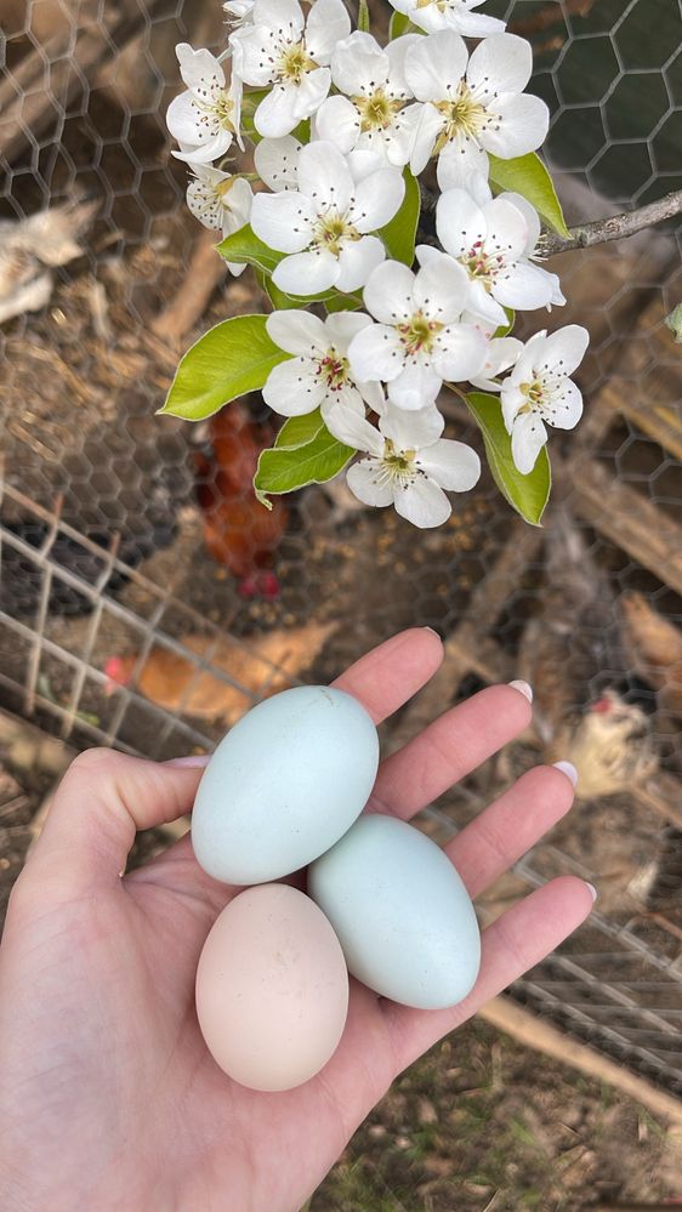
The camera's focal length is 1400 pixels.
Seen from the camera, the white blossom located at 328,222 lies at a depth of 0.294 metres.
From the viewpoint of this photo, the blue-green egg located at 284,785 is 0.376 metres away.
The actual distance between the egg located at 272,989 and the white blossom located at 328,222 is close to 0.193 metres.
From the lens, the egg located at 272,989 is about 0.363 metres away.
The range from the camera to point 70,906 is 0.380 metres.
The camera sees point 61,22 at a depth of 0.520 metres.
The depth of point 421,895 is 0.389 metres.
Point 57,123 sits 0.537 metres from the camera.
